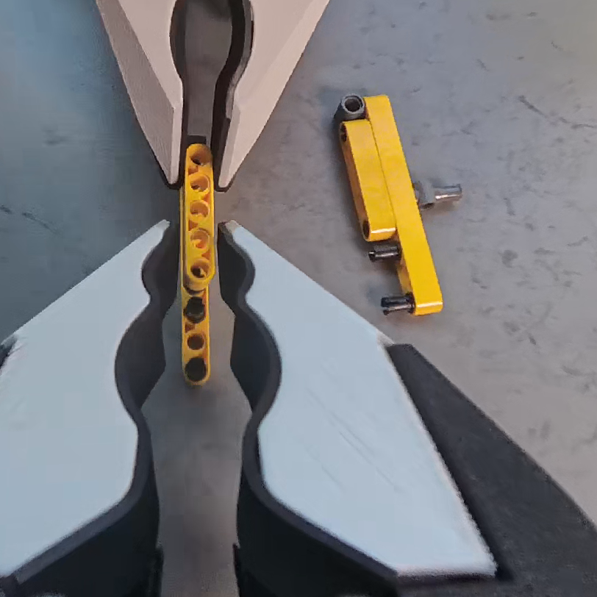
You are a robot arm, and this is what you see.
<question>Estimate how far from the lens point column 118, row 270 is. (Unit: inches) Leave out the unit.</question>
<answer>4.3</answer>
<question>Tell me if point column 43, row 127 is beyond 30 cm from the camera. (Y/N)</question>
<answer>N</answer>
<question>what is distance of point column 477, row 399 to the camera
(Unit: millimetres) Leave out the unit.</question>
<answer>180</answer>
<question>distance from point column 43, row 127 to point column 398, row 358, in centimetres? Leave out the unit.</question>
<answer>13.8</answer>
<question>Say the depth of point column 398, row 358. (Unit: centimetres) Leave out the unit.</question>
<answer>9.7</answer>
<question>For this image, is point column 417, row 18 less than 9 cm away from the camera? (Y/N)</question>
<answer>N</answer>
